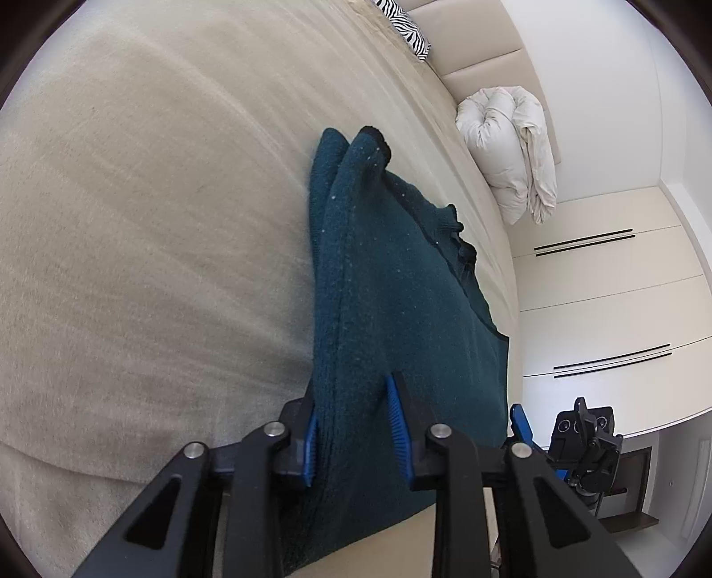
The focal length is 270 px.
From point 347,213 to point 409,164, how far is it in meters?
0.19

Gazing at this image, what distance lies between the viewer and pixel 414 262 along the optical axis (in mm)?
198

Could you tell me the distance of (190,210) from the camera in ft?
0.26

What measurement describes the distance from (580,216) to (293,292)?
253.5 centimetres

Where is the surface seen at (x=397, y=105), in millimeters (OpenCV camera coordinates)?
(57, -278, 299)

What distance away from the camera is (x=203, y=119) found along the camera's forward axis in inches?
3.19

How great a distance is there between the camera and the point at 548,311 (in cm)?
159.6

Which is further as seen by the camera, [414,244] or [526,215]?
[526,215]

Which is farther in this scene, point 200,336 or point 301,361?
point 301,361

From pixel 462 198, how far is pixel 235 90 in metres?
0.49

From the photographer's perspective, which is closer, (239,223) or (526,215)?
(239,223)

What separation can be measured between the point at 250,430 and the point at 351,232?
0.10 meters

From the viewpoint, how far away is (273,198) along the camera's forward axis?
112 mm

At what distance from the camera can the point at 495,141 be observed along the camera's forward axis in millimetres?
874

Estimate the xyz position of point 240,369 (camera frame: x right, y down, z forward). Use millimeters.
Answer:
(-41, 22, 89)

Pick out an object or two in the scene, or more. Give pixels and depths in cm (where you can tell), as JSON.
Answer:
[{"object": "zebra-striped pillow", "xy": [406, 26]}, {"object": "headboard", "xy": [471, 49]}, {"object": "bed", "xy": [155, 222], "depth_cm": 6.7}, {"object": "rolled white duvet", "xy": [512, 150], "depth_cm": 88.4}, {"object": "dark teal knitted sweater", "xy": [383, 289], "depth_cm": 15.6}]

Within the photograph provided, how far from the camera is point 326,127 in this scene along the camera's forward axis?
15.6 cm

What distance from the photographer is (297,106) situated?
0.14m
